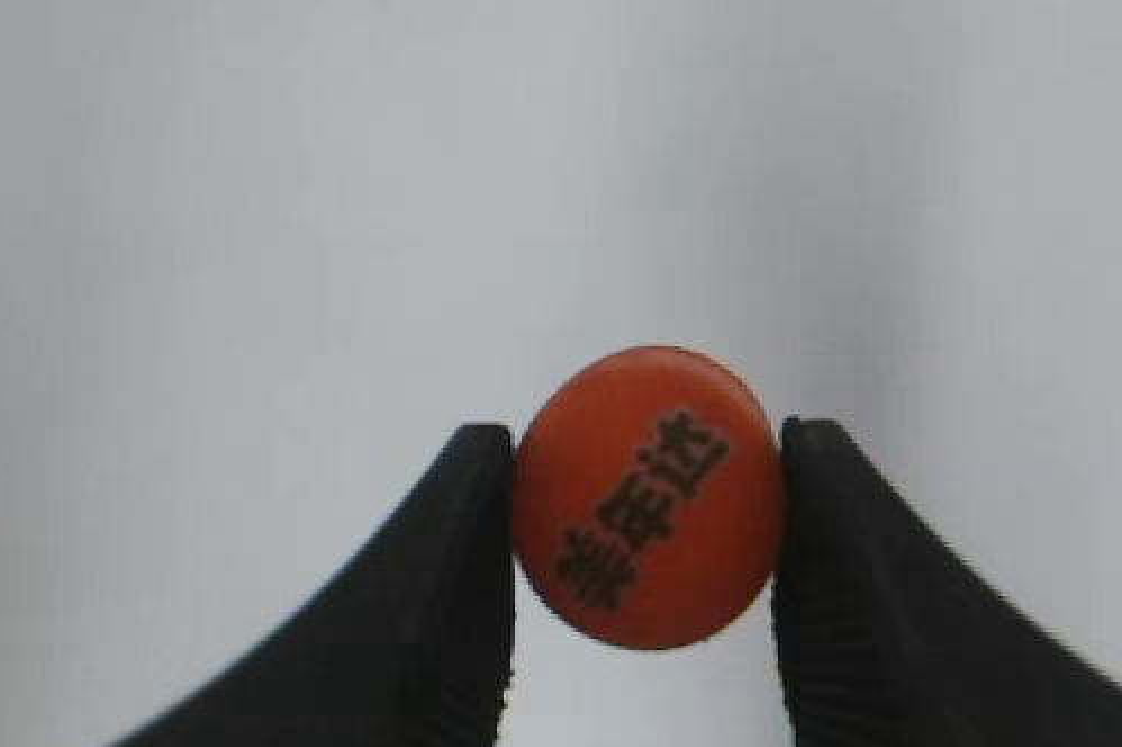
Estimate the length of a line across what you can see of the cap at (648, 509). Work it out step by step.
True size ≈ 3.1 cm
Edges: (648, 347), (648, 651)
Size in pixels = 651 - 347 = 304 px
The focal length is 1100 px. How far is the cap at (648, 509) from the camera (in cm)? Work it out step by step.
Depth = focal length * true size / size in pixels = 1100 * 3.1 / 304 = 11.2 cm
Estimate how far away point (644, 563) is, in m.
0.11
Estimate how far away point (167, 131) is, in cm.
44.8
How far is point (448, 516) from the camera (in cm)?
9.5
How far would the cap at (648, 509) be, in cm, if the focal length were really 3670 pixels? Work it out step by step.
Depth = focal length * true size / size in pixels = 3670 * 3.1 / 304 = 37.4 cm
